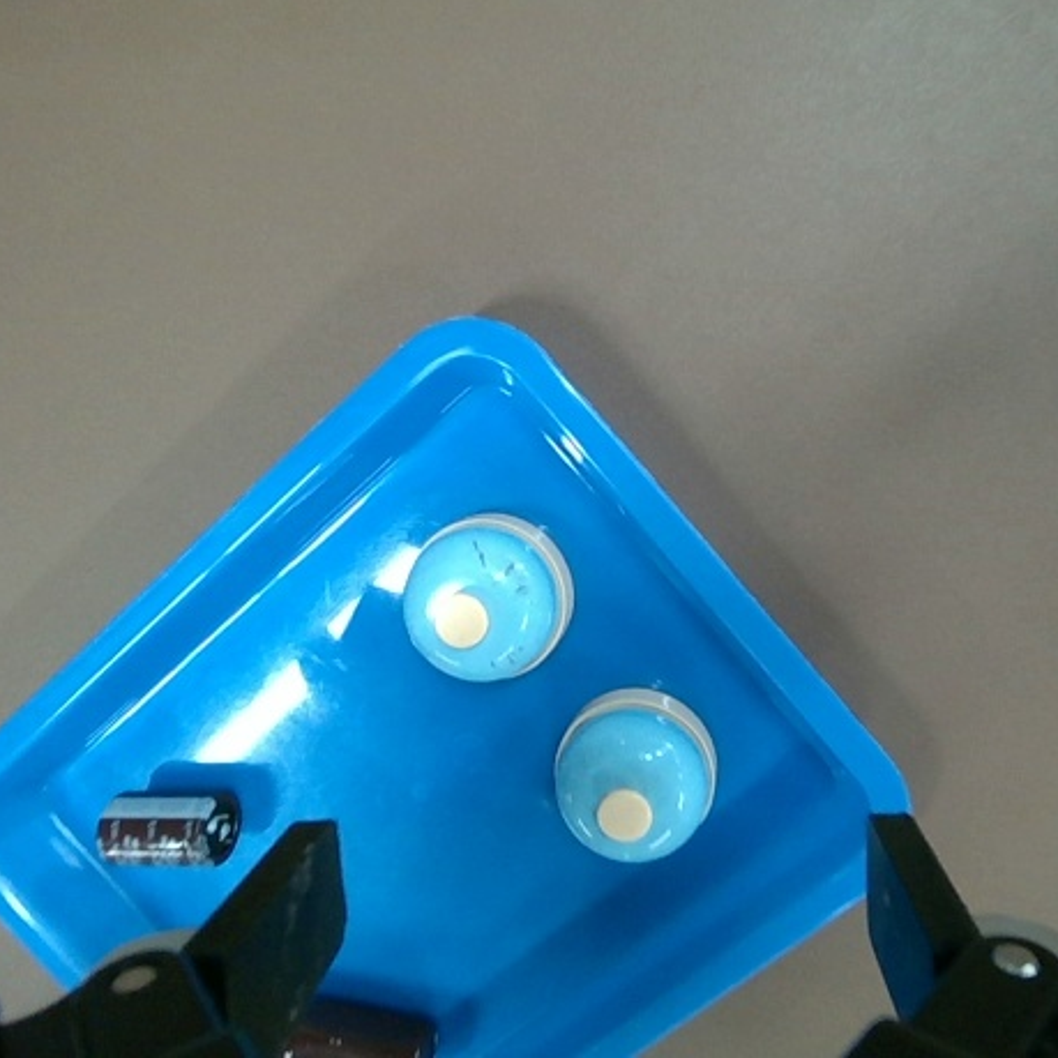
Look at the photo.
the glossy blue dome-shaped bell at x=489, y=591 real width: 6.3 centimetres
